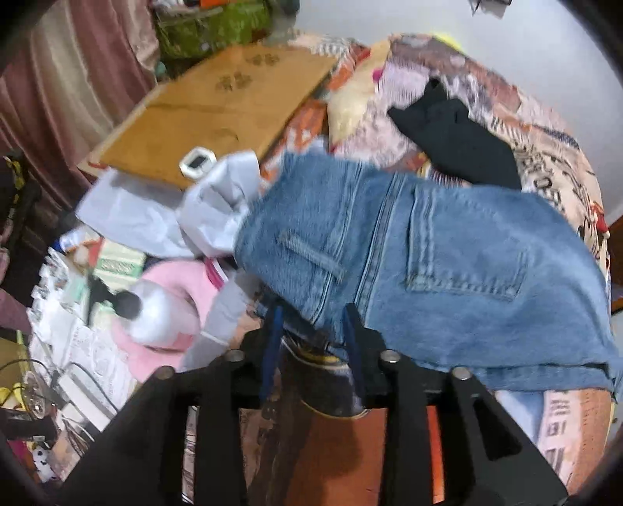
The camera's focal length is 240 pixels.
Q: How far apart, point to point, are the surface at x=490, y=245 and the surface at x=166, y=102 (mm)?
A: 578 millimetres
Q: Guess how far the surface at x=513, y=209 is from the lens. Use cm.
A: 20.3 centimetres
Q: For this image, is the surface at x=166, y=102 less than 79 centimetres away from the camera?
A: yes
